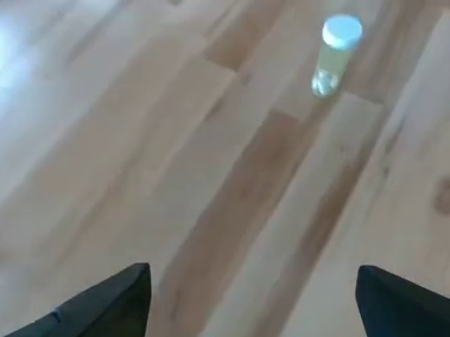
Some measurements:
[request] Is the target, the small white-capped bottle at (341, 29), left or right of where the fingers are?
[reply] Right
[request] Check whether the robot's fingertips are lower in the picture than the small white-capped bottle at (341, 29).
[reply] Yes
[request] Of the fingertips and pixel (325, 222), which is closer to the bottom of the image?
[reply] The fingertips
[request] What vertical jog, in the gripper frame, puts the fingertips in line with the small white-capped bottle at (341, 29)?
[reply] Up: 0.088m
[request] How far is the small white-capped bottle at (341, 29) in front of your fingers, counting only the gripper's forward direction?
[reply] 0.206m
